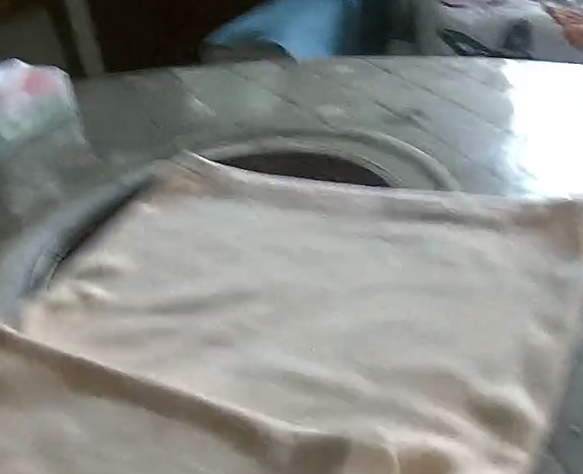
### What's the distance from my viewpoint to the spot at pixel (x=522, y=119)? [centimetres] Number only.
44.1

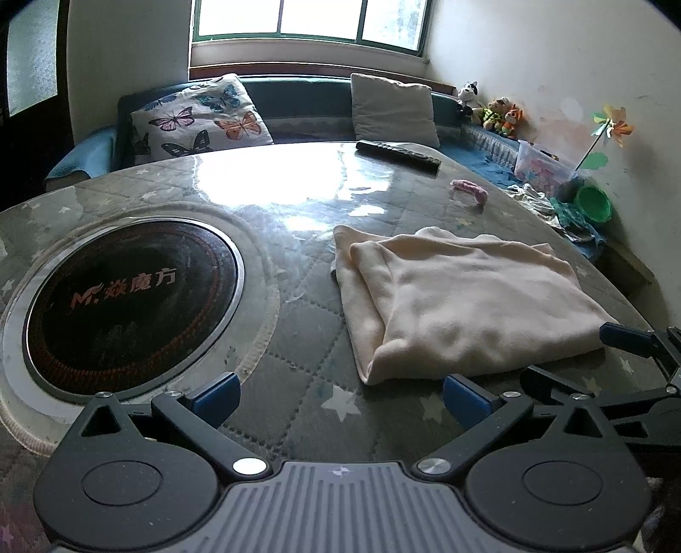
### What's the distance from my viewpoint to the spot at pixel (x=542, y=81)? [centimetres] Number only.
137.8

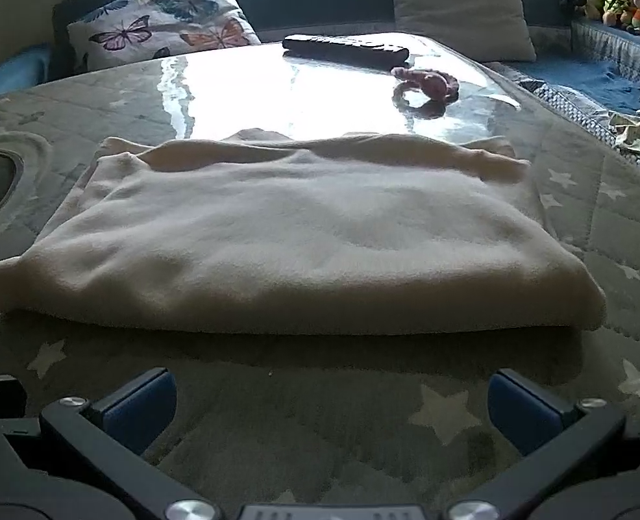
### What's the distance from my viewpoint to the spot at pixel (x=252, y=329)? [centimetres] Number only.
18.6

